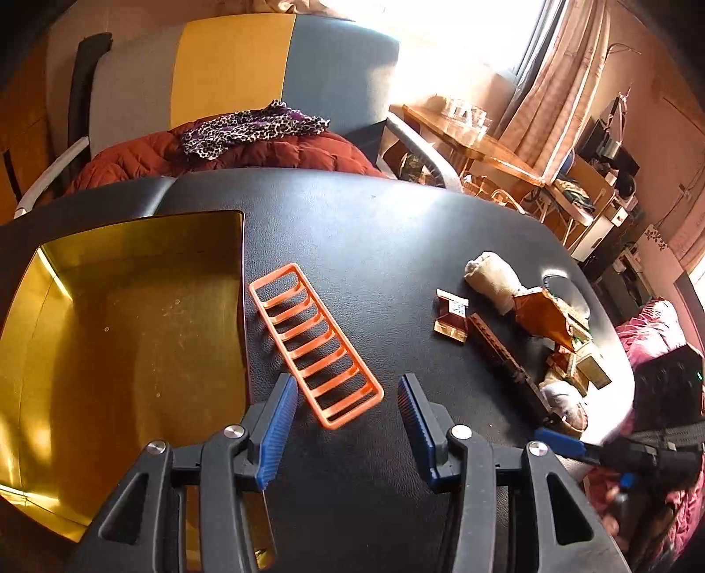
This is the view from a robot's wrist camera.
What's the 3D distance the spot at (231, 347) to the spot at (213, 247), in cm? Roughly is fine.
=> Approx. 11 cm
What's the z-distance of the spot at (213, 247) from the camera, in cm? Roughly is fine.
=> Approx. 25 cm
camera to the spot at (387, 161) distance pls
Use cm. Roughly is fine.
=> Approx. 121 cm
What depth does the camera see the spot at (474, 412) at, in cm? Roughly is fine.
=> Approx. 22 cm
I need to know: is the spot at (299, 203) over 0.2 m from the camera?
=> Yes
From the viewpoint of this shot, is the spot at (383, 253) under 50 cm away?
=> Yes
